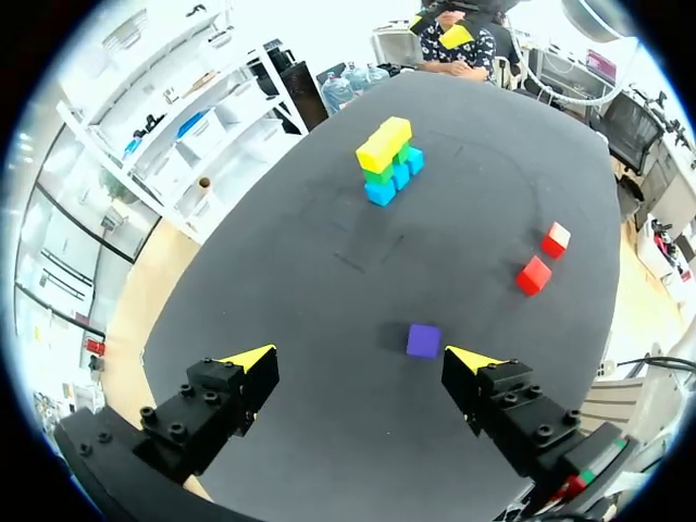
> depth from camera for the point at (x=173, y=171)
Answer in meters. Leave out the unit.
0.930
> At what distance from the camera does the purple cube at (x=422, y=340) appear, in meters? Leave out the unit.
0.204
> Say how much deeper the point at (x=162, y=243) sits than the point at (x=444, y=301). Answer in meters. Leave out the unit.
1.579
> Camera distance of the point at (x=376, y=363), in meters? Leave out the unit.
0.233
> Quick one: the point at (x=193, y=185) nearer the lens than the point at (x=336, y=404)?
No.
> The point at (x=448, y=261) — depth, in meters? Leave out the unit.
0.261
